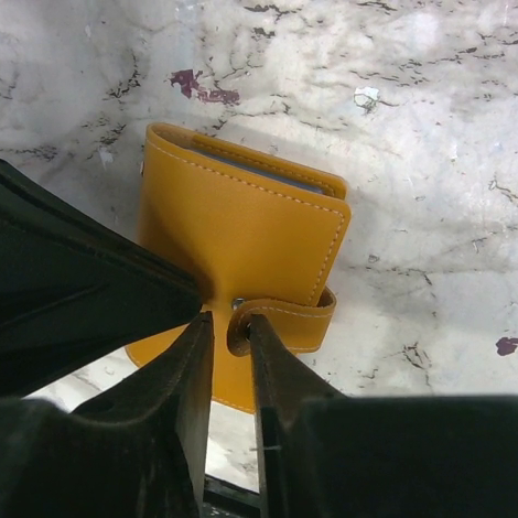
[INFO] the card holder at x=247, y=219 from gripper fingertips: 1.4 in
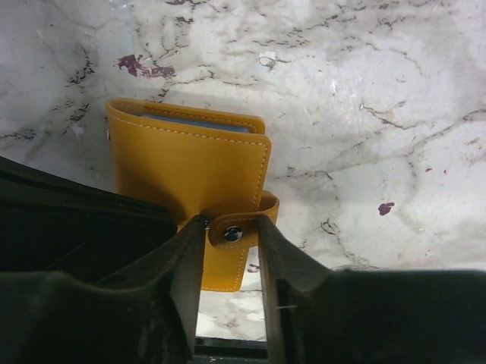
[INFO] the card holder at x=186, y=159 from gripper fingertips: 1.6 in
